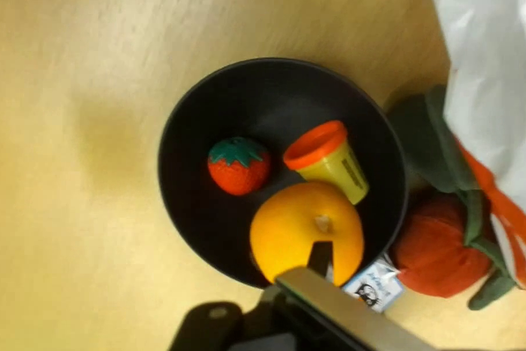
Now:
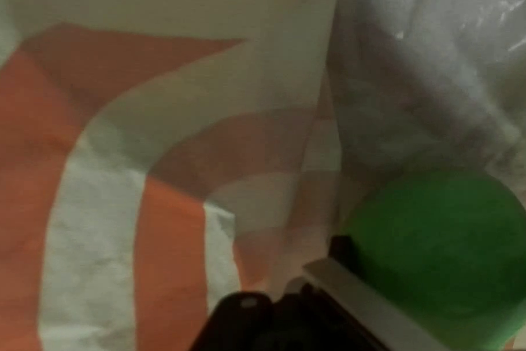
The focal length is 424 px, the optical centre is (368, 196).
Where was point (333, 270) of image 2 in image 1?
on the gripper
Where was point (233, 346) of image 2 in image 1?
on the gripper
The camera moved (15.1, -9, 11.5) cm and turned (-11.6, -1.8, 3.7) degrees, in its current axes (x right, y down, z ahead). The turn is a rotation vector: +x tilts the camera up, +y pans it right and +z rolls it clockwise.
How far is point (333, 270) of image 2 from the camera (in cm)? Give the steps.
Match in image 1: it moves with the camera, so can't triangulate
Depth by eye ~ 12.4 cm
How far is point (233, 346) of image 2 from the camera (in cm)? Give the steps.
Match in image 1: it moves with the camera, so can't triangulate
Depth by eye ~ 9.0 cm
